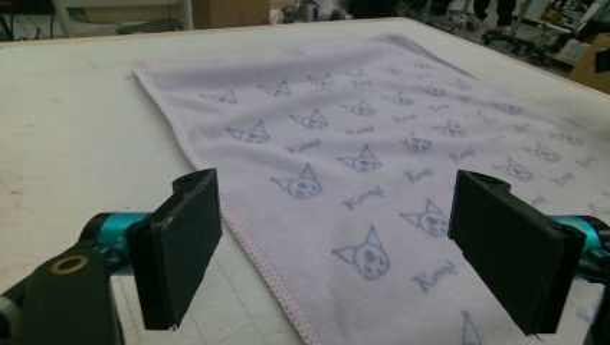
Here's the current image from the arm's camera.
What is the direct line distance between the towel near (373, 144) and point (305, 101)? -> 0.078 m or so.
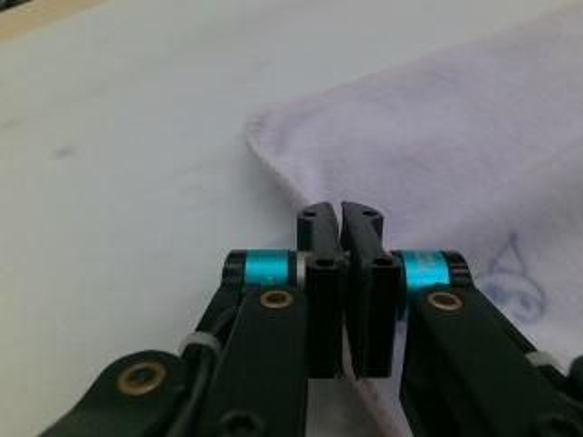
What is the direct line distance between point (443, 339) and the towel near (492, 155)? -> 0.073 m or so.
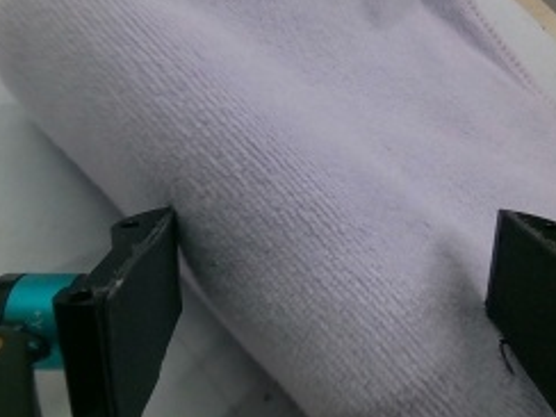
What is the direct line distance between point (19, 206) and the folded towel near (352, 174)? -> 0.080 m or so.
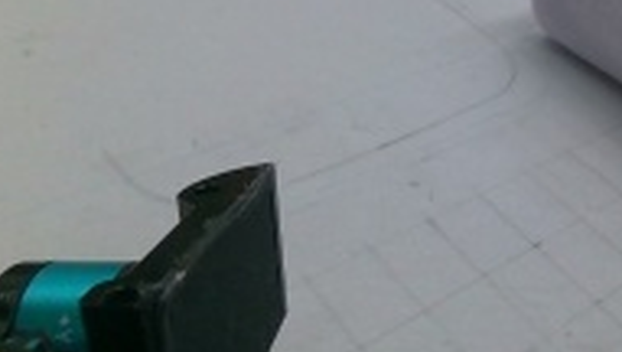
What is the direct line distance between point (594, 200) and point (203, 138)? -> 0.119 m or so.
